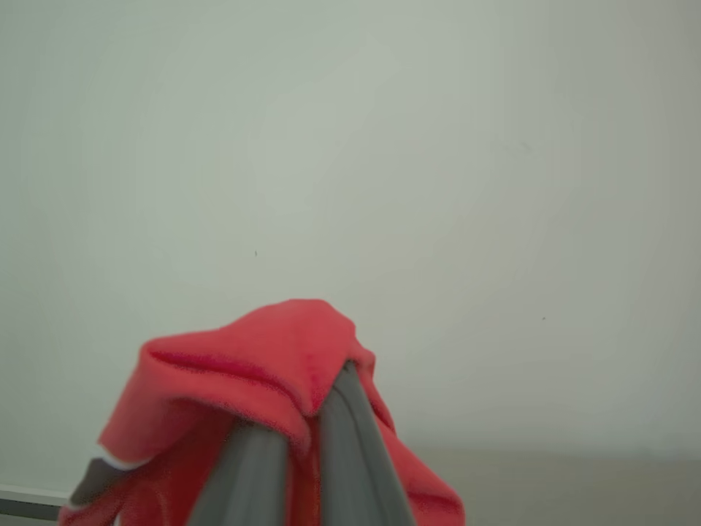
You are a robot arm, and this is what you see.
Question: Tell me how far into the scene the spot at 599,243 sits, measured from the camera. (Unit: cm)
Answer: about 66.6 cm

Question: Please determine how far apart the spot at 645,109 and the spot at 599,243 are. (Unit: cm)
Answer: about 22.8 cm

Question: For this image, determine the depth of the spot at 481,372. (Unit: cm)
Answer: about 67.1 cm

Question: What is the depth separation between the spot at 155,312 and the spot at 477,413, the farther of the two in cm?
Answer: about 11.0 cm

